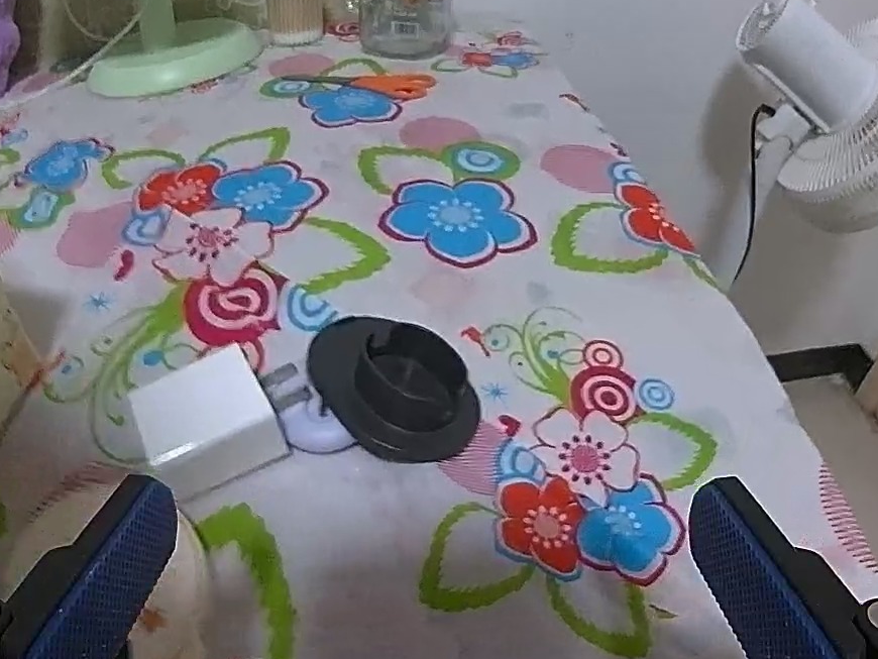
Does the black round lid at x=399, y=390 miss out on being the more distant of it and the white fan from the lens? yes
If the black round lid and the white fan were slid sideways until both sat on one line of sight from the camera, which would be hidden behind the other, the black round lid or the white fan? the white fan
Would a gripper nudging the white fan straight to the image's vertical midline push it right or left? left
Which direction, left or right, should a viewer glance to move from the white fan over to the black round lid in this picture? left
